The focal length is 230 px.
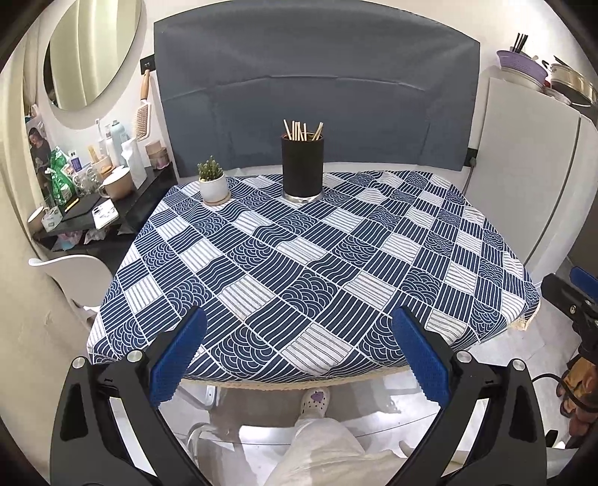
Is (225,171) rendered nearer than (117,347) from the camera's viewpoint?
No

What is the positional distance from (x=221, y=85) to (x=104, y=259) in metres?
0.649

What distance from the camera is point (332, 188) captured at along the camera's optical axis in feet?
2.104

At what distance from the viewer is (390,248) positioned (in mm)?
448

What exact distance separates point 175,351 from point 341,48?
2.594ft

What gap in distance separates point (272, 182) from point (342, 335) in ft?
1.640

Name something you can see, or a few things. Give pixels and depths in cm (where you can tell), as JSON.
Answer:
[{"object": "black cylindrical holder", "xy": [302, 167], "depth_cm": 53.0}, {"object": "cluttered side shelf", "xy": [86, 194]}, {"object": "white chair", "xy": [71, 273]}, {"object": "small potted plant", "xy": [213, 183], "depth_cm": 54.3}]

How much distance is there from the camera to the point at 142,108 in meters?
0.495

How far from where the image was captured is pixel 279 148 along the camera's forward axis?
0.726 metres

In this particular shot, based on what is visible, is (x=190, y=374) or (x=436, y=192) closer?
(x=190, y=374)

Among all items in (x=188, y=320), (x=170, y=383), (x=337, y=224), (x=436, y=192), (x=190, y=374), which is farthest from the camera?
(x=436, y=192)

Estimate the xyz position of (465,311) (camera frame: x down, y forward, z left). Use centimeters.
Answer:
(12.2, 31.9, -30.0)

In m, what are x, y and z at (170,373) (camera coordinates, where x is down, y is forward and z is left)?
(0.050, 0.068, 0.049)

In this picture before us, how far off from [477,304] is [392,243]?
0.224m

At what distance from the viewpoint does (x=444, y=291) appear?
0.360 meters

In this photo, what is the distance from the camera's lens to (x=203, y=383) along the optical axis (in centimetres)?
28.1

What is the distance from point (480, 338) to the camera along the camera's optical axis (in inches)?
11.53

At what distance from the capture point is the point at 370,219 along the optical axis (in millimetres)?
521
